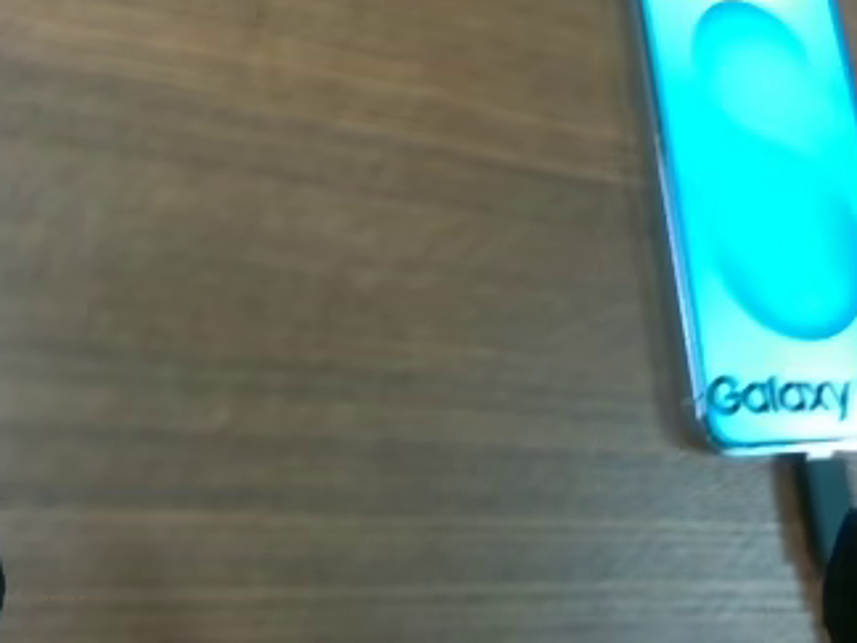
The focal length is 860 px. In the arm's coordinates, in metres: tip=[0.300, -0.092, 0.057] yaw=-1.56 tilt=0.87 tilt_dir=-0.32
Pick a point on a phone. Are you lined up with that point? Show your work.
Phone: pixel (805, 369)
Spot straight below the gripper: (282, 554)
Error right in the picture: about 0.122 m
Error up in the picture: about 0.043 m
Picture right, in the arm's axes = (cos(yaw), sin(yaw)) = (cos(-1.56), sin(-1.56)) = (0.011, -1.000)
Picture up, in the arm's axes = (-sin(yaw), cos(yaw)) = (1.000, 0.011)
Move = error right * picture right + error up * picture up = 0.122 * (0.011, -1.000) + 0.043 * (1.000, 0.011) = (0.044, -0.122) m
Goal = tip + move = (0.300, -0.092) + (0.044, -0.122) = (0.344, -0.214) m
Length of the move = sqrt(0.044^2 + (-0.122)^2) = 0.130 m
Lined up (within 0.02 m)? 0.130 >= 0.02, so no
